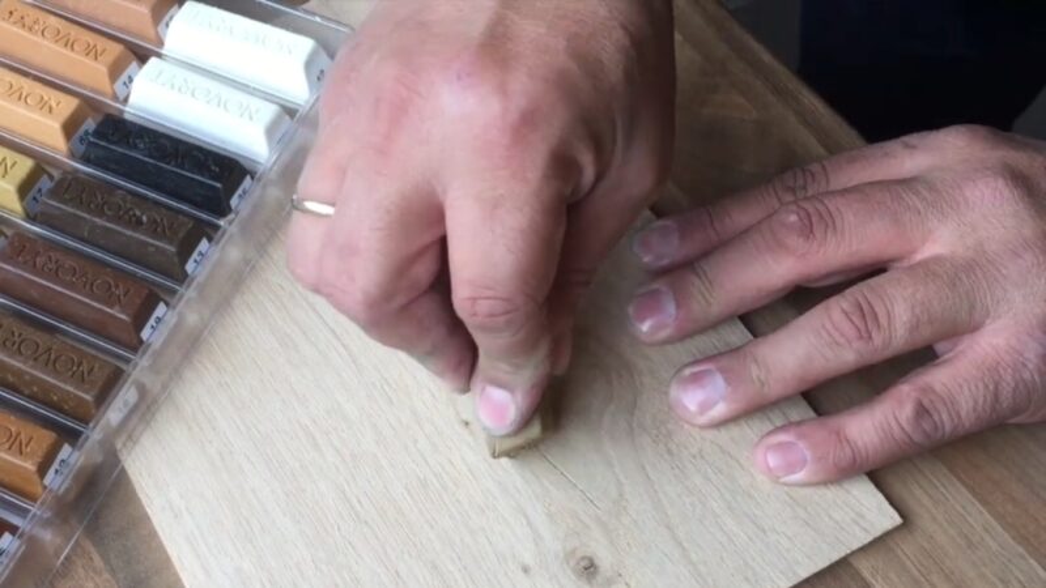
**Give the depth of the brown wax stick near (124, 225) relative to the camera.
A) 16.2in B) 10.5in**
A)

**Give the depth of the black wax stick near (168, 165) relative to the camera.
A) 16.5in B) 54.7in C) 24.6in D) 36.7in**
A)

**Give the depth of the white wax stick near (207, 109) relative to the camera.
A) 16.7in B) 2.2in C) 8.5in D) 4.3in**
A)

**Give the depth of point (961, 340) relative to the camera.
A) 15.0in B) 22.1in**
A)

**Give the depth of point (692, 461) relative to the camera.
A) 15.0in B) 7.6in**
A)

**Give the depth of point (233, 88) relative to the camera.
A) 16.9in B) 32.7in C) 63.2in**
A)

